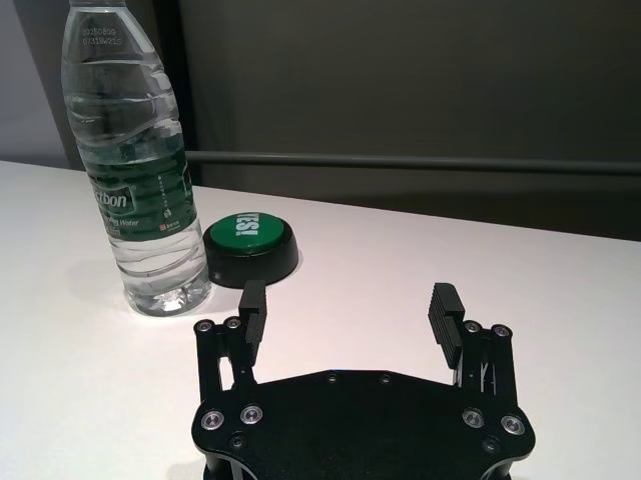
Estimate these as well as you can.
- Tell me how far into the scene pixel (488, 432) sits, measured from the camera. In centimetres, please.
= 9.7
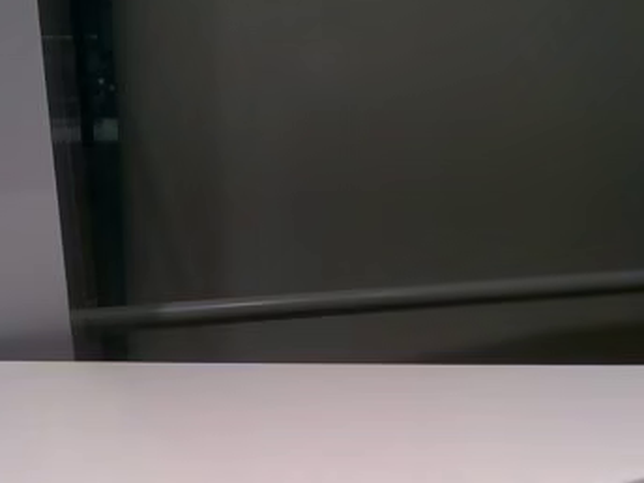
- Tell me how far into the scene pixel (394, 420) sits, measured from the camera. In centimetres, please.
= 41.8
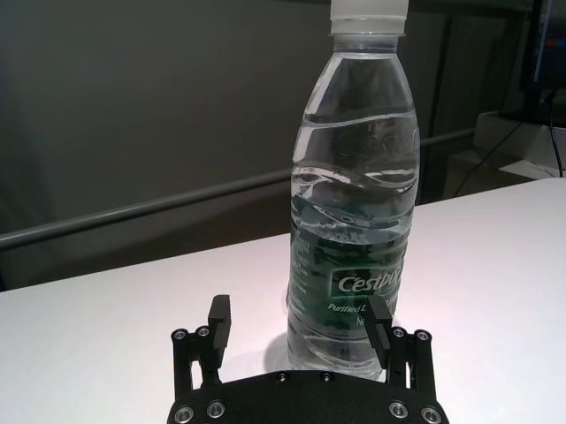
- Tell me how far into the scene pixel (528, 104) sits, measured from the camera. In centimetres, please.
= 95.5
